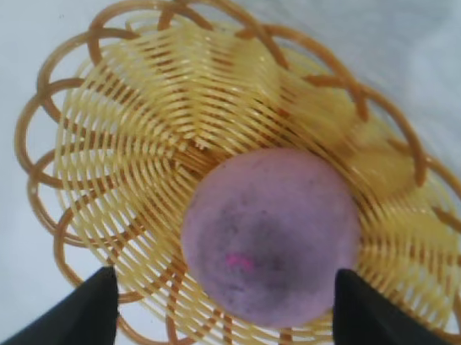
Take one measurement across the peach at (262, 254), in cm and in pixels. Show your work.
Real size ≈ 5.9 cm
Opposite edges: (234, 315), (310, 154)
Apparent size = √((310 - 234)² + (315 - 154)²) = 178 px
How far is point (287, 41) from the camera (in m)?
0.135
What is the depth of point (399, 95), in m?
0.158
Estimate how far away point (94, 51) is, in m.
0.142
